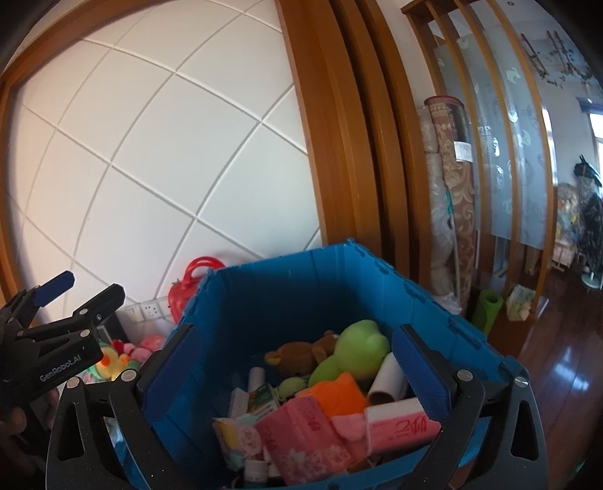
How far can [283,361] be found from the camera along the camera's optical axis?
502mm

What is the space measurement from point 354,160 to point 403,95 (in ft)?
1.279

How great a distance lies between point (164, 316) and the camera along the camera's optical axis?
2.609ft

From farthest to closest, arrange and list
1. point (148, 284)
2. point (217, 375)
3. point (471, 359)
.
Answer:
point (148, 284), point (217, 375), point (471, 359)

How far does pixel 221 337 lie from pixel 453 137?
1183mm

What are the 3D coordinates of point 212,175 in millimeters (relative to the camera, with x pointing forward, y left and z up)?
(737, 294, 284)

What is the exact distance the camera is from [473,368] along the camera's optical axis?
18.4 centimetres

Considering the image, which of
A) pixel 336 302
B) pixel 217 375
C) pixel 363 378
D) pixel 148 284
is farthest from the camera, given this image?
pixel 148 284

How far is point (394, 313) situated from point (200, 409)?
367 mm

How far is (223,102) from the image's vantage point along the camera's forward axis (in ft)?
2.204

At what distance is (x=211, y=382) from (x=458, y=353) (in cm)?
39.7

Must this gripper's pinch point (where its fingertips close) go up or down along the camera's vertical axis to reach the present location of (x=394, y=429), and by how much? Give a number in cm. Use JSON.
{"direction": "down", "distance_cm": 11.4}

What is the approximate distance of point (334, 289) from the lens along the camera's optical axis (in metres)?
0.653

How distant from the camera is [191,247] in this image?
779 mm

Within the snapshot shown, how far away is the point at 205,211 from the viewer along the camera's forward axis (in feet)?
2.503

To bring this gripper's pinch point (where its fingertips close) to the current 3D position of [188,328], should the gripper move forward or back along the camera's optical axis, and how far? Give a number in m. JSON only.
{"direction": "back", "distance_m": 0.026}

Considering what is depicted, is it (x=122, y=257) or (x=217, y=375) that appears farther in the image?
(x=122, y=257)

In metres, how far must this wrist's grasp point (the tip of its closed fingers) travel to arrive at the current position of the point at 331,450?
0.198

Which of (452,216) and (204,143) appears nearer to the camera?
(204,143)

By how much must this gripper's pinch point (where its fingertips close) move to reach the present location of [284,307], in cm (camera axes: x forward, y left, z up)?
(52.1, 3.7, -10.6)

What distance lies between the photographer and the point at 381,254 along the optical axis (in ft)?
2.743

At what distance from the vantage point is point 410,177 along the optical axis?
2.610 ft

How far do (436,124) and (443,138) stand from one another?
7.0cm

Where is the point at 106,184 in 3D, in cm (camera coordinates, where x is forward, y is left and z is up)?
(61.4, 70.5, 26.6)

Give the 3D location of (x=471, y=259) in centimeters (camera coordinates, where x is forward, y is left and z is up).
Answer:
(93.0, -88.0, -1.4)

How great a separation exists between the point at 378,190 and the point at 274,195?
377mm

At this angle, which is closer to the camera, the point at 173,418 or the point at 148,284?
the point at 173,418
